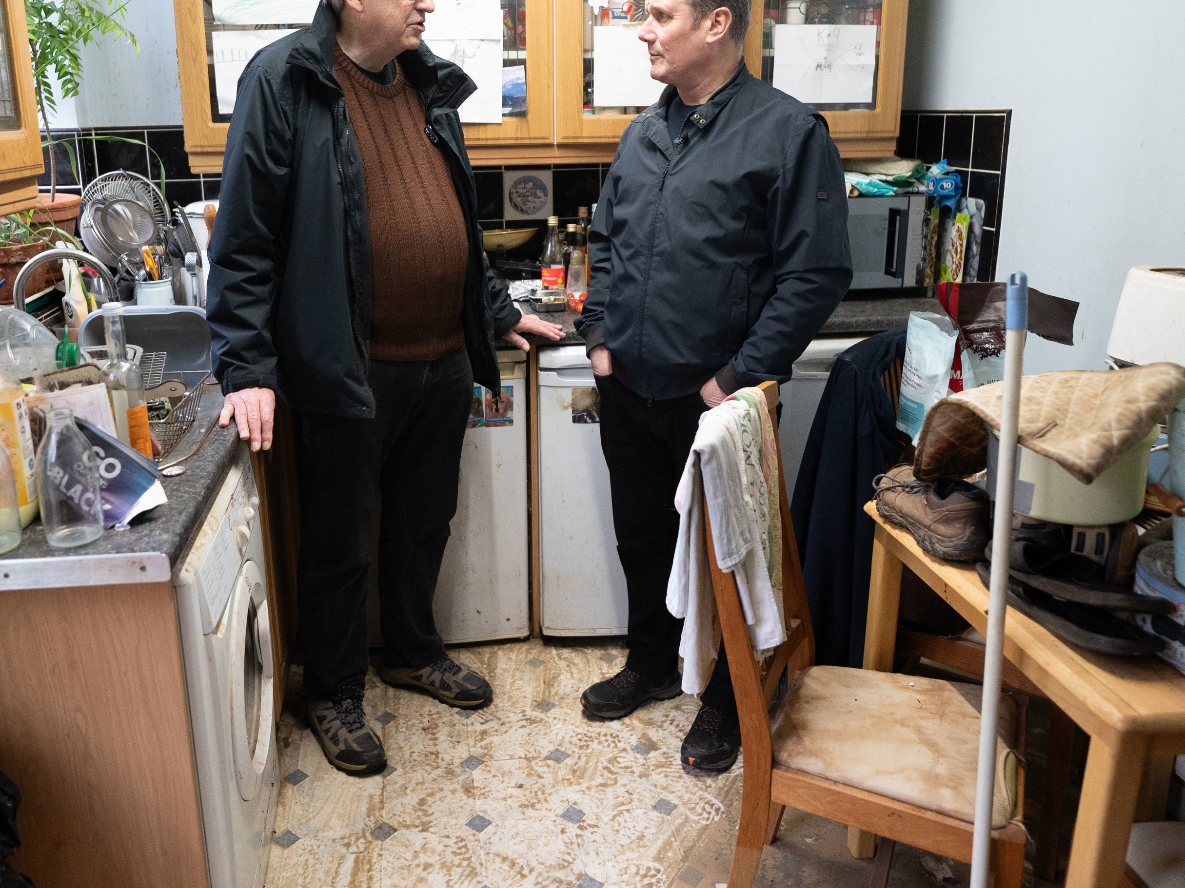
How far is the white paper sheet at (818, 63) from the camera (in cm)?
245.9
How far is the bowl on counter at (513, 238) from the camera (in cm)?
268.8
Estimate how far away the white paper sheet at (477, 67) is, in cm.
237.7
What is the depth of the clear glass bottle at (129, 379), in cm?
143.6
